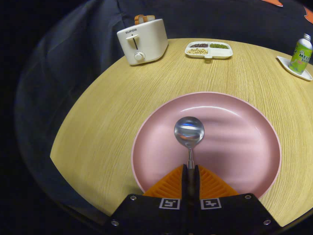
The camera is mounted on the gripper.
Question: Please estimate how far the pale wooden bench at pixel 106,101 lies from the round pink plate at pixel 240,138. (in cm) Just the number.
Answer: 32.9

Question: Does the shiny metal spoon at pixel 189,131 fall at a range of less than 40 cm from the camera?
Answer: Yep

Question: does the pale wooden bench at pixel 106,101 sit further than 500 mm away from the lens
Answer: Nope

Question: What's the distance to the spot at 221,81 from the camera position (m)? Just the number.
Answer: 0.241

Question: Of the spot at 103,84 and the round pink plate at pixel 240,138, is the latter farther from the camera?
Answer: Nope

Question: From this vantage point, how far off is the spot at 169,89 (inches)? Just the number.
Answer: 10.6

